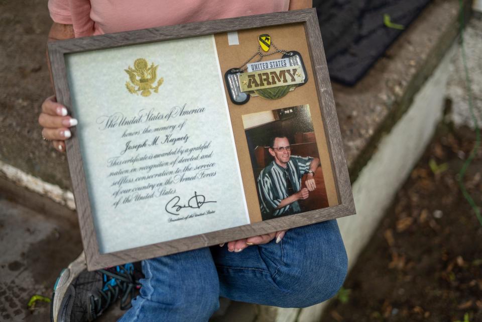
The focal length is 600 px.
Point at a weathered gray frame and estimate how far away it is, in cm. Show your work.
Location: (229, 233)
Endpoints: (68, 160), (334, 109)
Size in pixels = sqrt((334 - 68)**2 + (160 - 109)**2) = 271 px
True size ~ 37.7 cm
Depth = focal length * true size / size in pixels = 600 * 37.7 / 271 = 83.5 cm
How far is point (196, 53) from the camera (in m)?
0.846
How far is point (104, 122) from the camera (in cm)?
82.0
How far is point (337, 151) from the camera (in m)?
0.876
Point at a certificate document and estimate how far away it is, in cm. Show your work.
Location: (156, 142)
Endpoints: (135, 46), (177, 237)
Size in pixels = sqrt((177 - 135)**2 + (237 - 46)**2) = 196 px
True size ~ 27.1 cm
Depth = focal length * true size / size in pixels = 600 * 27.1 / 196 = 83.0 cm
